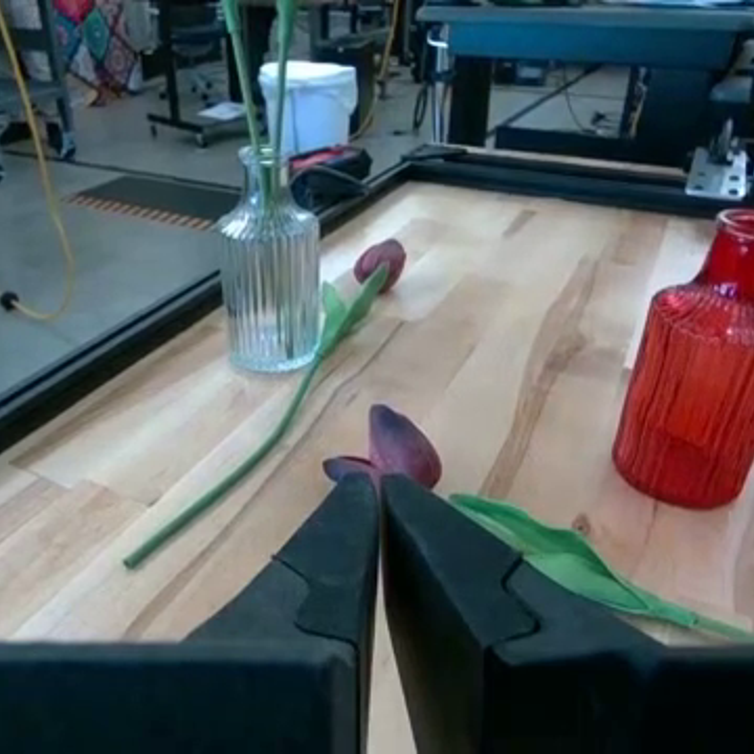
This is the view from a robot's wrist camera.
Input: If the maroon tulip at (405,453) slides left in the image, does the sideways gap between it and the red vase at (721,338) get smaller?
Output: No
Input: Suppose the red vase at (721,338) is centered in the frame; which way should the camera turn to center the maroon tulip at (405,453) instead, right or left?
Output: Left
